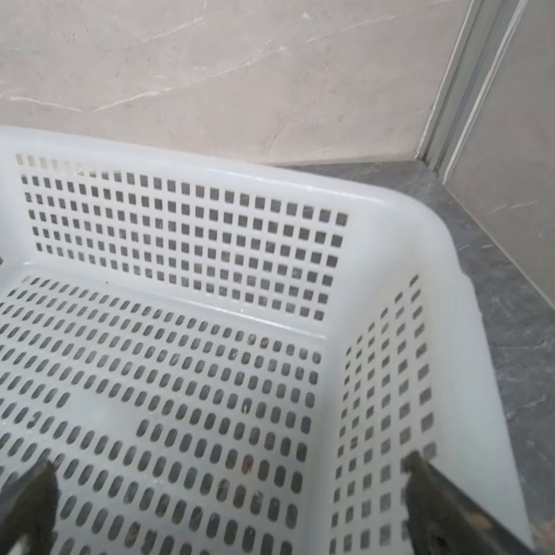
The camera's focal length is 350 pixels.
finger-to-white perforated basket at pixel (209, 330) gap	16.8 cm
